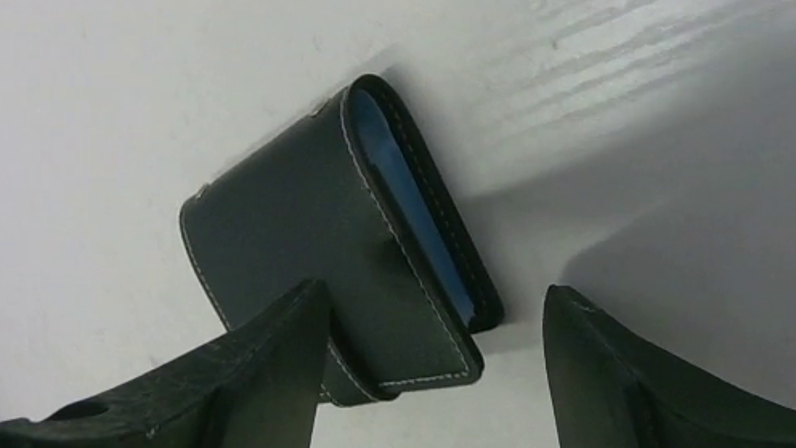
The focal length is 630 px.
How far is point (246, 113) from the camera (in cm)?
20.0
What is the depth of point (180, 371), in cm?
8.8
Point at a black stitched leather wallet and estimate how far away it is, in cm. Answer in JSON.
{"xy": [342, 203], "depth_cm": 15.8}
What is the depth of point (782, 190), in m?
0.11
